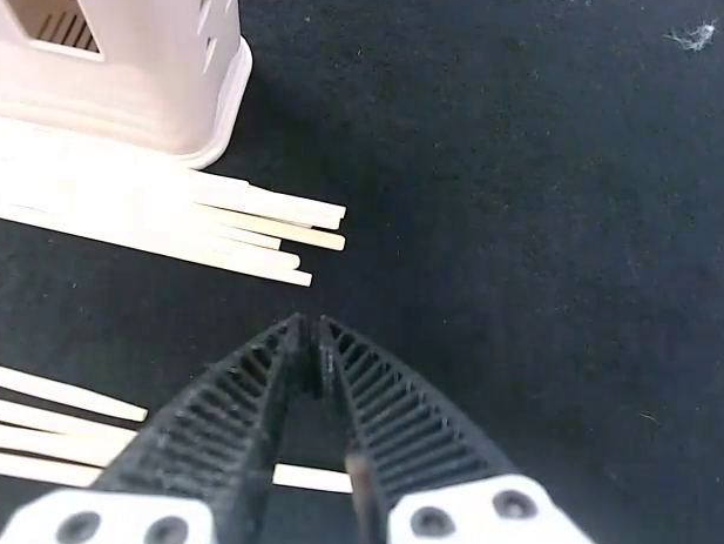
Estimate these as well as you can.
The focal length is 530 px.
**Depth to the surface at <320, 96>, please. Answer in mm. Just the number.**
222

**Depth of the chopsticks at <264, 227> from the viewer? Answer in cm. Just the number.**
19.7

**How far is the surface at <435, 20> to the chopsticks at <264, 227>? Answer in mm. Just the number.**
129

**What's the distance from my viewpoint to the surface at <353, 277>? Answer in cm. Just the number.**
19.6

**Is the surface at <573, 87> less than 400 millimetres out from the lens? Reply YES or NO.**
YES

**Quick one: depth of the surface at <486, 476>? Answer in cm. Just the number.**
8.6

